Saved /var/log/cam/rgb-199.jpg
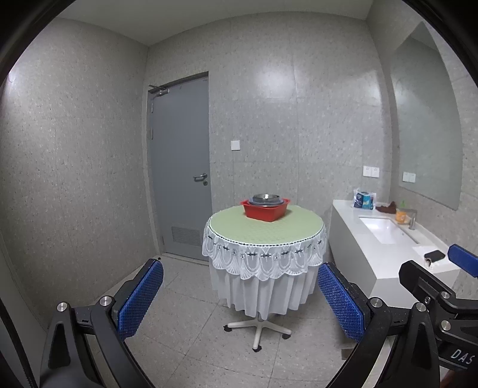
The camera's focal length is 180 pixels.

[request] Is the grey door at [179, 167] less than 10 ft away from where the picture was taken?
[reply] Yes.
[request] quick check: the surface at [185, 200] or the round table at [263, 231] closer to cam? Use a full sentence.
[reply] Measured from the camera, the closer of the surface at [185, 200] and the round table at [263, 231] is the round table at [263, 231].
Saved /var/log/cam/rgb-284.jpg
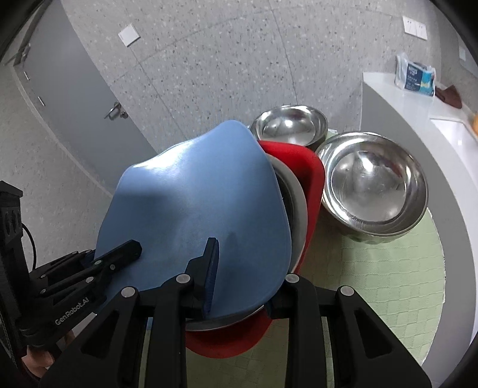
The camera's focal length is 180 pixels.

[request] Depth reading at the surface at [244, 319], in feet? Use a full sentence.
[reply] The distance between the lens and the surface at [244, 319] is 0.3 ft.
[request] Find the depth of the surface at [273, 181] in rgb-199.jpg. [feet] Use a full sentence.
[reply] From where the picture was taken, the surface at [273, 181] in rgb-199.jpg is about 5.5 ft away.
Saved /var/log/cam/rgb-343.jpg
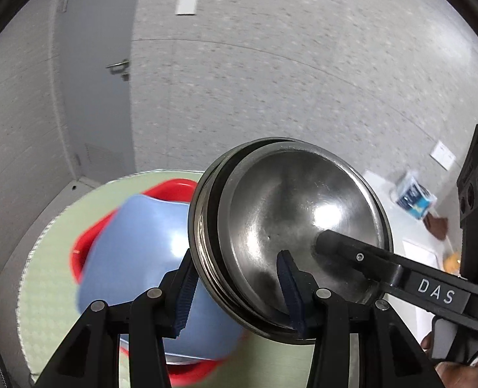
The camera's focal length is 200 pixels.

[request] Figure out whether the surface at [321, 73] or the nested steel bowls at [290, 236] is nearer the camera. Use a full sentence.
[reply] Of the nested steel bowls at [290, 236] and the surface at [321, 73], the shallower in depth is the nested steel bowls at [290, 236].
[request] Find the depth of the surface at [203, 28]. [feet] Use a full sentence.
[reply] Seen from the camera, the surface at [203, 28] lies at a depth of 1.4 ft.
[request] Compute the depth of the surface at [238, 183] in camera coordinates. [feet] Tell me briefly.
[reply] The depth of the surface at [238, 183] is 0.4 ft.
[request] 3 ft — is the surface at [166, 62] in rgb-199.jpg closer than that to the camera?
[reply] No.
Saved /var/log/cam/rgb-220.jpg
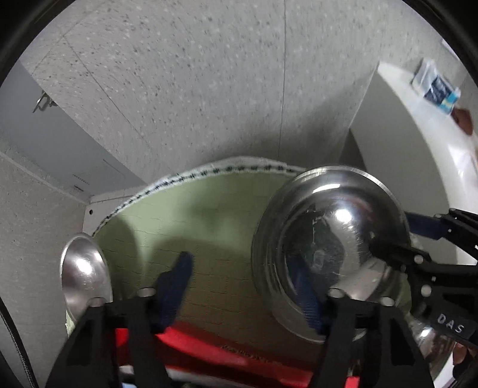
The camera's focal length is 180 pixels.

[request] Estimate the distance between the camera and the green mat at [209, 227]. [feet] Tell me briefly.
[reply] The green mat at [209, 227] sits 0.8 ft from the camera.
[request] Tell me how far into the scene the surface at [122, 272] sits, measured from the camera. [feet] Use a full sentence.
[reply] In camera coordinates, the surface at [122, 272] has a depth of 0.8 ft.
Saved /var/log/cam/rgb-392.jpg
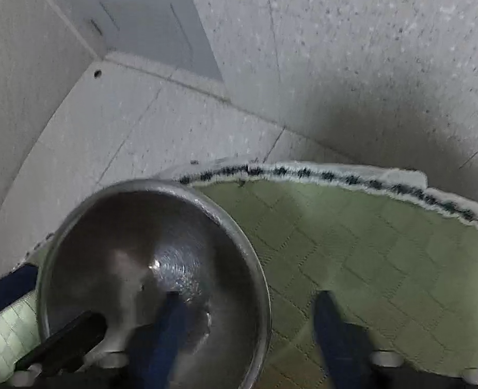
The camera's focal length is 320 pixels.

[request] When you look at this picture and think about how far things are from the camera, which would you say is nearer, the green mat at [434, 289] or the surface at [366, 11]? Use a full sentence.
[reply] Between the green mat at [434, 289] and the surface at [366, 11], the one closer to the camera is the green mat at [434, 289].
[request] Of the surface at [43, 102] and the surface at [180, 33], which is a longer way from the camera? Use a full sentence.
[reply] Between the surface at [43, 102] and the surface at [180, 33], the greater distance from the camera belongs to the surface at [43, 102].
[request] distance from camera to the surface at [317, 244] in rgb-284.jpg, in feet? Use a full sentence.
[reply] The camera is separated from the surface at [317, 244] in rgb-284.jpg by 0.6 ft.
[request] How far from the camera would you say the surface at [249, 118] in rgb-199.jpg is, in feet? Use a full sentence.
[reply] The surface at [249, 118] in rgb-199.jpg appears at a camera distance of 5.2 ft.
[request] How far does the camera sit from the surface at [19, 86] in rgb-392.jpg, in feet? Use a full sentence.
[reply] From the lens, the surface at [19, 86] in rgb-392.jpg is about 3.9 ft away.
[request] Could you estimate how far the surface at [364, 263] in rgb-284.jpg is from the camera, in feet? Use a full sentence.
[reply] The camera sees the surface at [364, 263] in rgb-284.jpg at a depth of 0.5 ft.
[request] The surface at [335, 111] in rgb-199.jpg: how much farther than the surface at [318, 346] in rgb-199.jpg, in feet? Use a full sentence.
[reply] The extra depth of the surface at [335, 111] in rgb-199.jpg over the surface at [318, 346] in rgb-199.jpg is 1.3 ft.
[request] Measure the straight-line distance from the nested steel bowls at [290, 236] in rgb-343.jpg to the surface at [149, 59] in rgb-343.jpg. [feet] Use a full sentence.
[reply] The straight-line distance between the nested steel bowls at [290, 236] in rgb-343.jpg and the surface at [149, 59] in rgb-343.jpg is 2.3 ft.
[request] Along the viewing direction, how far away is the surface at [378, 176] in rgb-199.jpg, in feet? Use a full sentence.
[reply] The camera sees the surface at [378, 176] in rgb-199.jpg at a depth of 4.6 ft.
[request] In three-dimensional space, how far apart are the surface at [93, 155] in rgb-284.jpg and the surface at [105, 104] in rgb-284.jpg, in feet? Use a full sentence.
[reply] Measured in 3D, the distance from the surface at [93, 155] in rgb-284.jpg to the surface at [105, 104] in rgb-284.jpg is 1.8 ft.
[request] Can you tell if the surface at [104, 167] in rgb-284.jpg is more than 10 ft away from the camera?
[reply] No.
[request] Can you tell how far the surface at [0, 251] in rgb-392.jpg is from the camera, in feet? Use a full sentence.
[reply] The scene depth at the surface at [0, 251] in rgb-392.jpg is 4.2 ft.
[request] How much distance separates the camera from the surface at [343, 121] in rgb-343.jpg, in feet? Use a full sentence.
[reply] Measured from the camera, the surface at [343, 121] in rgb-343.jpg is 1.8 ft away.
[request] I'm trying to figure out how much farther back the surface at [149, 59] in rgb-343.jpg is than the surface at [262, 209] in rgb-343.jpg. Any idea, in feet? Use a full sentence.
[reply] The surface at [149, 59] in rgb-343.jpg sits deeper in the scene than the surface at [262, 209] in rgb-343.jpg, by 1.3 ft.
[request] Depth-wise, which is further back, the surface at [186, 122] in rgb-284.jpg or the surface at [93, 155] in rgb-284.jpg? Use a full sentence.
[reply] Between the surface at [186, 122] in rgb-284.jpg and the surface at [93, 155] in rgb-284.jpg, the more distant from the lens is the surface at [93, 155] in rgb-284.jpg.
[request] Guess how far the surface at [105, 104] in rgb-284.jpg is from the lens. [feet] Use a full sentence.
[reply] The distance between the camera and the surface at [105, 104] in rgb-284.jpg comes out to 2.6 ft.
